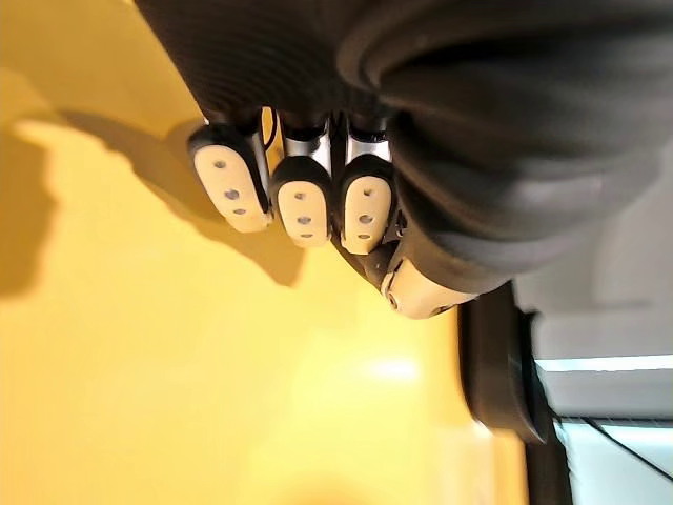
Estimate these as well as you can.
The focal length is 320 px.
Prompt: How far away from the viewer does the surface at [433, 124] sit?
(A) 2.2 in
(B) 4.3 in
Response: (A)

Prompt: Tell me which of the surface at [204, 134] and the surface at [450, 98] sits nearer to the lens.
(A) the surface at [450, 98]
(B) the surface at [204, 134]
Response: (A)

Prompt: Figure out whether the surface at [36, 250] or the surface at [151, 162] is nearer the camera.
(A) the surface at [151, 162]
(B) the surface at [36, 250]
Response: (B)

